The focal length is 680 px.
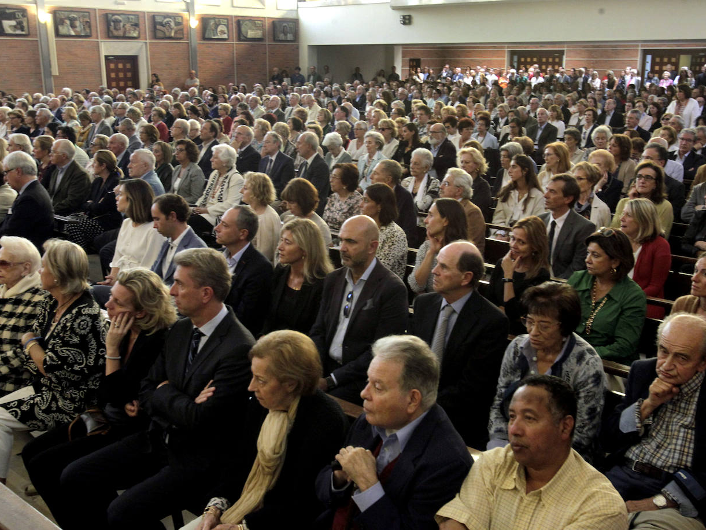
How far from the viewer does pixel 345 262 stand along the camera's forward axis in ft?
12.1

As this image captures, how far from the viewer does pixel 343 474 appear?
7.54ft

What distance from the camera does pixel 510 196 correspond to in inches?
250

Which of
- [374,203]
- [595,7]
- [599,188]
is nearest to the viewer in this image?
[374,203]

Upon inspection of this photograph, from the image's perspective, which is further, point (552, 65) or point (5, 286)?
point (552, 65)

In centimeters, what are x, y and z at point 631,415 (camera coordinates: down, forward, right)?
(60, 268, 111)

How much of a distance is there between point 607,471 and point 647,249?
200 cm

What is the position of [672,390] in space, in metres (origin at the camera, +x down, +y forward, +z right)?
(0.48, 2.54, 1.21)

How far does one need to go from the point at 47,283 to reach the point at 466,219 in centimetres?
275

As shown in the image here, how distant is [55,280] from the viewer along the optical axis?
11.6ft

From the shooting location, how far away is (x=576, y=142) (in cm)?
856

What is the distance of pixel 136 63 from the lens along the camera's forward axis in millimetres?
23443

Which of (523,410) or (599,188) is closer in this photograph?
(523,410)

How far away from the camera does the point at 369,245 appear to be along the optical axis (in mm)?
3675

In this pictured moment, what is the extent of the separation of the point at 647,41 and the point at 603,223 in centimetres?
1472

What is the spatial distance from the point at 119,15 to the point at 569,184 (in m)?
21.1

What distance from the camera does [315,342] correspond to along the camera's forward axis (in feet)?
12.1

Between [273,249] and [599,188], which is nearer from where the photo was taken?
[273,249]

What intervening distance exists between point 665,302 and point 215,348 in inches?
105

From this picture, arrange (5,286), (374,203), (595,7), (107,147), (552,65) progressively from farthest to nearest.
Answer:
(552,65) > (595,7) > (107,147) > (374,203) > (5,286)

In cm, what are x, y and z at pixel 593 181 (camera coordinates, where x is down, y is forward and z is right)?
(-71, 567, 203)

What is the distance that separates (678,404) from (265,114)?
1004 cm

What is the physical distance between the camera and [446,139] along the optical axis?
354 inches
